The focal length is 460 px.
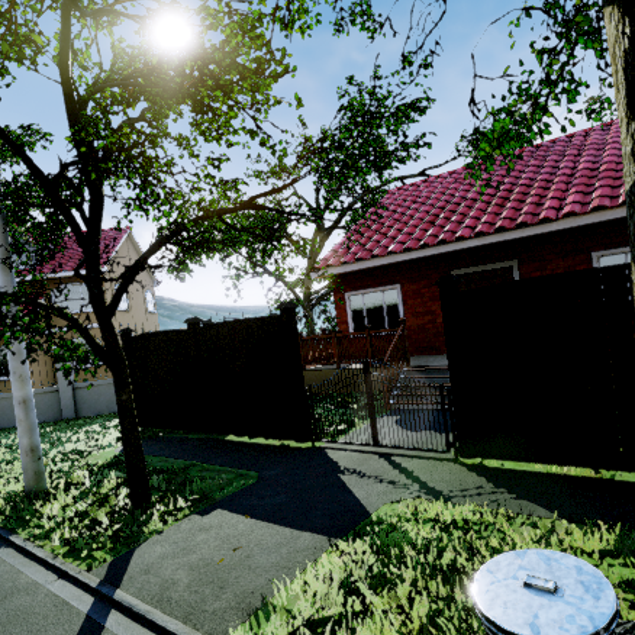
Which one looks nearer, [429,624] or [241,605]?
[429,624]

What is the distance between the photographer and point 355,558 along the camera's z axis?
447cm

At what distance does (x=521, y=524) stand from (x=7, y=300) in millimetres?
5752

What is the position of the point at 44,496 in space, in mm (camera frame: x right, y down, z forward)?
(-4401, 2917, 7811)

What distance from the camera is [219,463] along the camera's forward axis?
8261 millimetres

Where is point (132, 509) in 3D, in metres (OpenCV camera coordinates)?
(-2.57, 2.71, 6.68)

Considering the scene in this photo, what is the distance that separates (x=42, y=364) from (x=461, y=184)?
891 inches

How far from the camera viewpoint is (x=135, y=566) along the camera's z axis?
5161 millimetres

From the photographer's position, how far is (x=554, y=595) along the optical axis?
2164 mm

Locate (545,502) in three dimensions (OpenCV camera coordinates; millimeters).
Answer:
(2518, 2029, 4903)

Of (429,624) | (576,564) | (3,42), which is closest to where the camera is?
(576,564)

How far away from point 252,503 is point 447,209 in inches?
398

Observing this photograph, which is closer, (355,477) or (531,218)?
(355,477)

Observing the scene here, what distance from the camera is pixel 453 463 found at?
6.54 m

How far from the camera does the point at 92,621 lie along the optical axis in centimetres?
432

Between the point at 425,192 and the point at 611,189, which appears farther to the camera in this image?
the point at 425,192

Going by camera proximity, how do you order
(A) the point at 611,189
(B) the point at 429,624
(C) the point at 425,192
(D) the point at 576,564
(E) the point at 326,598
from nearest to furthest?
(D) the point at 576,564 → (B) the point at 429,624 → (E) the point at 326,598 → (A) the point at 611,189 → (C) the point at 425,192

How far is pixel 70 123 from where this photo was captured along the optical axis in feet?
19.3

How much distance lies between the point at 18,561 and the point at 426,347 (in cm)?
998

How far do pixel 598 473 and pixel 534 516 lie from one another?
1444mm

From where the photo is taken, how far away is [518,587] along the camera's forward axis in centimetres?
226

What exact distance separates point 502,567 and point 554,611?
38 centimetres

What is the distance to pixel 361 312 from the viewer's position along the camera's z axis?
563 inches
